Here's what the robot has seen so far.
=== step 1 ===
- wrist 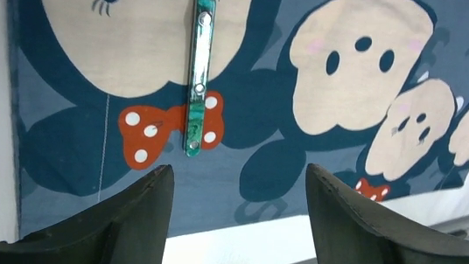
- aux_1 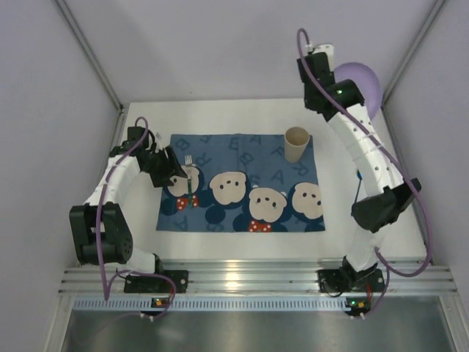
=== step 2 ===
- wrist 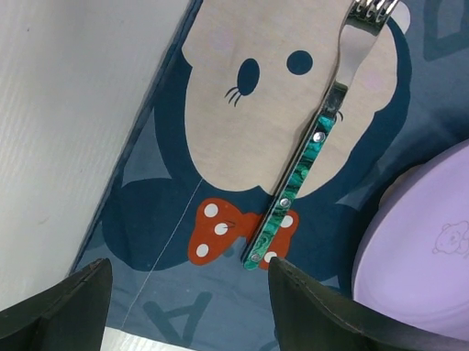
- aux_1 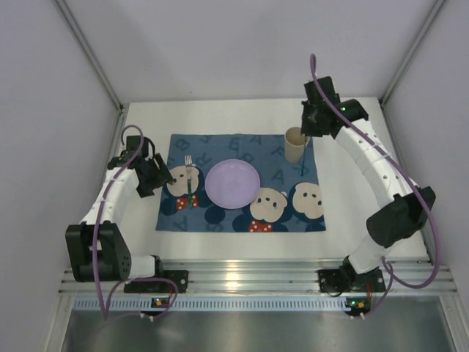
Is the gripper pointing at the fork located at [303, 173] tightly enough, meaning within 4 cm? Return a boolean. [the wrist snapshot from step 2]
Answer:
false
